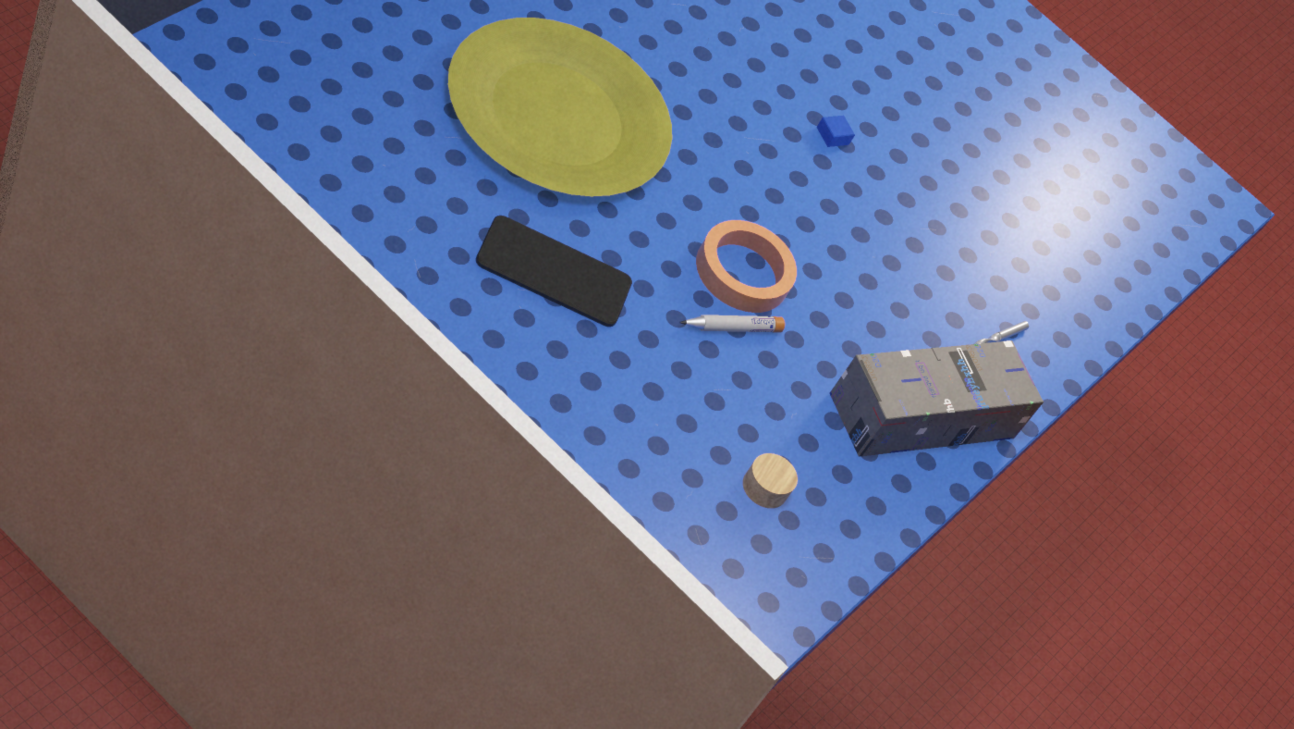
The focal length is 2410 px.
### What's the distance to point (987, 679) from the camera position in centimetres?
around 320 centimetres

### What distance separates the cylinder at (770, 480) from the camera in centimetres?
around 233 centimetres

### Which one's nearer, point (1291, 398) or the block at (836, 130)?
the block at (836, 130)

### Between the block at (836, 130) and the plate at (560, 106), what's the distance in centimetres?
around 32 centimetres

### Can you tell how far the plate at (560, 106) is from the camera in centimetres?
around 256 centimetres

